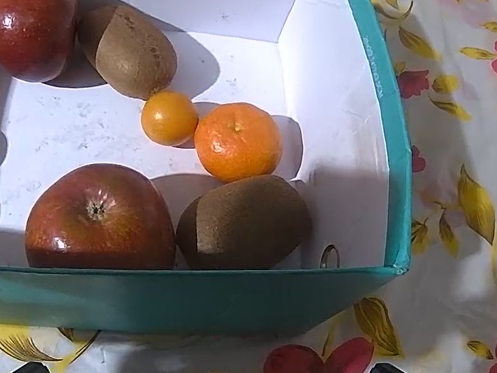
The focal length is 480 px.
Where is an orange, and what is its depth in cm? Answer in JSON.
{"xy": [238, 141], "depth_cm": 24.0}
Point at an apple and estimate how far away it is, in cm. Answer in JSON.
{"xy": [101, 216], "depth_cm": 19.7}
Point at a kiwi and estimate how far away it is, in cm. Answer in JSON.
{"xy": [249, 222], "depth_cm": 22.3}
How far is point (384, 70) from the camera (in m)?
0.177
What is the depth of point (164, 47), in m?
0.255
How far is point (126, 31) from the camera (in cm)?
25.1
